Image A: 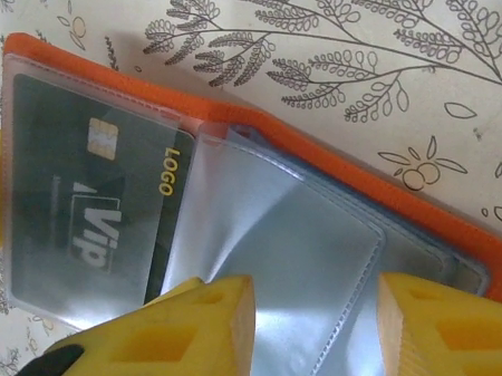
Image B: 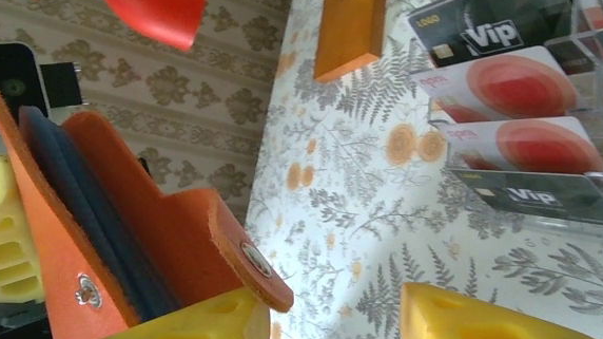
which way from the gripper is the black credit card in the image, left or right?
Right.
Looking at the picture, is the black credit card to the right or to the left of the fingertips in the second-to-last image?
Left.
